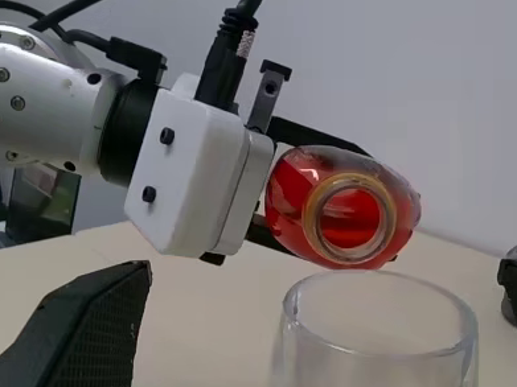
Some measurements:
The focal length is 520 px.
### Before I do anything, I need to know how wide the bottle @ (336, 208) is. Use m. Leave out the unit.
0.057

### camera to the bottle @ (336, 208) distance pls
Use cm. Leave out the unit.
18.7

